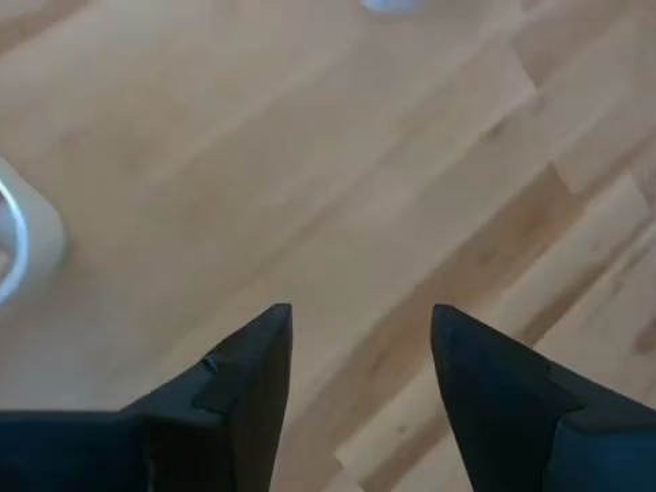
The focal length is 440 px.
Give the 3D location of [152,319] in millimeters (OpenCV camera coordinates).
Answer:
(-90, 37, 225)

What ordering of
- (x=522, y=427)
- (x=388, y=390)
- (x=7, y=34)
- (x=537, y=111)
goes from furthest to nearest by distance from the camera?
(x=537, y=111), (x=388, y=390), (x=7, y=34), (x=522, y=427)

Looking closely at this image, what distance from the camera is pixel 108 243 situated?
0.22 m

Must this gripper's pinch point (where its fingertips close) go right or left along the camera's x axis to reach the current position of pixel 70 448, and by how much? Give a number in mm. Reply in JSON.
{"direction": "left", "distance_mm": 31}

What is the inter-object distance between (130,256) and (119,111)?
0.238 ft

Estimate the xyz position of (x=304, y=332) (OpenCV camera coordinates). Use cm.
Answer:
(-1.3, 4.9, 24.7)

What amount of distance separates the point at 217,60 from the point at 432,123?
128 millimetres

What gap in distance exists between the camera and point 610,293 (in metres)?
0.31

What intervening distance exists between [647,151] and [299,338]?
0.28m

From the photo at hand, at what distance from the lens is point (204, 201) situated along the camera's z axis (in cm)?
23.2

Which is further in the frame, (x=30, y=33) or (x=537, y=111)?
(x=537, y=111)

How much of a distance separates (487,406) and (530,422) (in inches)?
0.51

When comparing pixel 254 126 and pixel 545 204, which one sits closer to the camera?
pixel 254 126

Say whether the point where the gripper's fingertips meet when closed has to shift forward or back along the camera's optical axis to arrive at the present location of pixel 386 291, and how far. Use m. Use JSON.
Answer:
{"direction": "forward", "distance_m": 0.151}

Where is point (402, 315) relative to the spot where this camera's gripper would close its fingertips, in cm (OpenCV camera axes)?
(3.4, 2.1, 15.4)

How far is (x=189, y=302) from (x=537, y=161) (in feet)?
0.77

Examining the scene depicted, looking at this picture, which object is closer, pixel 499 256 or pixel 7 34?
pixel 7 34

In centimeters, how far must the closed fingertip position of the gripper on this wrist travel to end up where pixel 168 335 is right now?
15.3

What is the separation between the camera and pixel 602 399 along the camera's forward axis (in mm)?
64

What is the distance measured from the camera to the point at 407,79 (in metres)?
0.26

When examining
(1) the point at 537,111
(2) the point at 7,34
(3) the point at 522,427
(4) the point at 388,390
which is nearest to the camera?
(3) the point at 522,427

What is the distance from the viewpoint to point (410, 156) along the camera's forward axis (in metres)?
0.26

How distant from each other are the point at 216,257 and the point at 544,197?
0.698ft

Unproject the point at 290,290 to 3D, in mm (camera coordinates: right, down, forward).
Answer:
(-21, 25, 245)

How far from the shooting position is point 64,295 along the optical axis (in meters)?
0.21

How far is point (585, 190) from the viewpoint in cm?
30.0

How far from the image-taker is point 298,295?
24.6 cm
